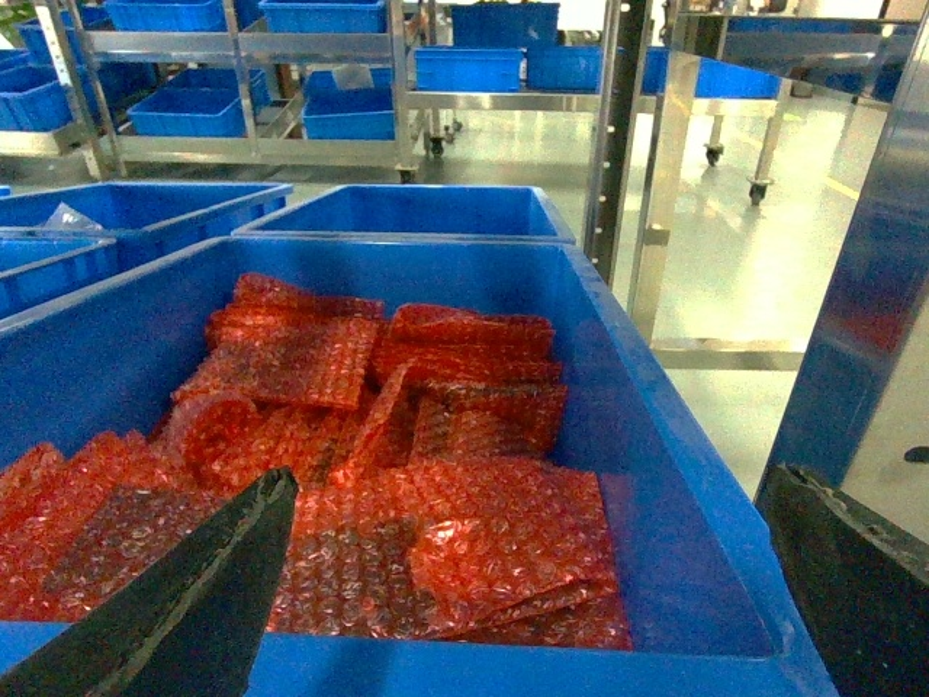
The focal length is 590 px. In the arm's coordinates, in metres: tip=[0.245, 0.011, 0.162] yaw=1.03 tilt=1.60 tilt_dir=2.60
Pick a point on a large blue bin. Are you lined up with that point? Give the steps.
Large blue bin: at (150, 312)
Where the gripper would land if lowered straight down: (512, 672)
Offset right in the image ≈ -0.253 m
Offset up in the image ≈ 0.313 m
Image right, in the arm's axes = (cos(yaw), sin(yaw)) = (cos(1.03), sin(1.03)) = (0.515, 0.857)
Image up, in the arm's axes = (-sin(yaw), cos(yaw)) = (-0.857, 0.515)
Move = offset right × image right + offset up × image up = -0.253 × (0.515, 0.857) + 0.313 × (-0.857, 0.515) = (-0.399, -0.056) m
New position = tip + move = (0.245, 0.011) + (-0.399, -0.056) = (-0.154, -0.045) m
Length of the move = √((-0.399)² + (-0.056)²) = 0.403 m
Lined up (within 0.02 m)? 0.403 ≥ 0.02, so no
